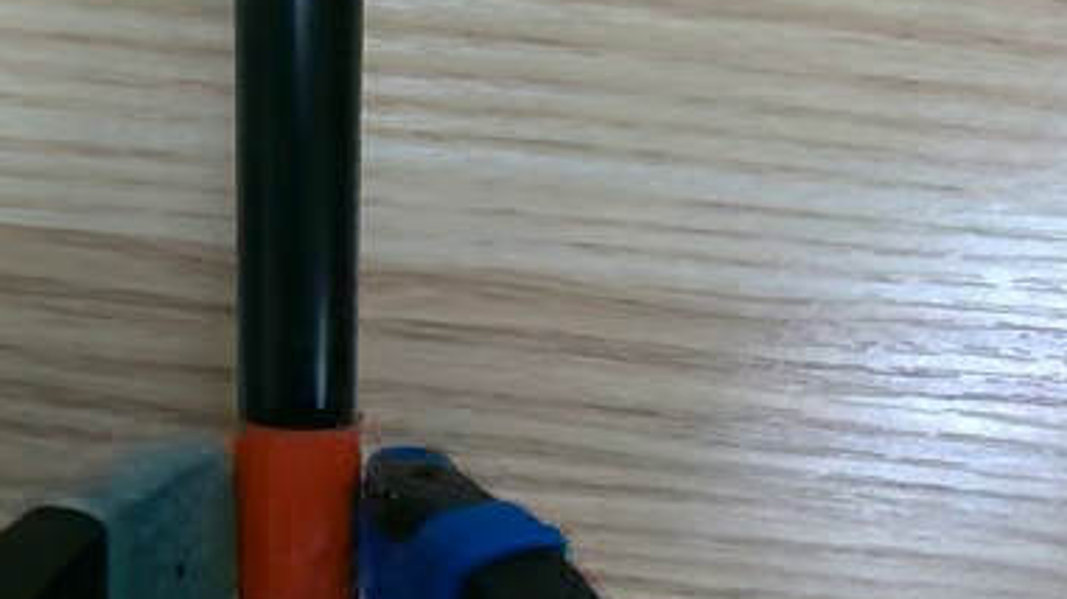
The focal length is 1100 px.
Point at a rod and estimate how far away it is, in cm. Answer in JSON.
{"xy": [298, 118], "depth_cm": 10.4}
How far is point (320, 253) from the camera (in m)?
0.11
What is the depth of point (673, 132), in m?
0.13
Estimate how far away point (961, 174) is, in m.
0.13
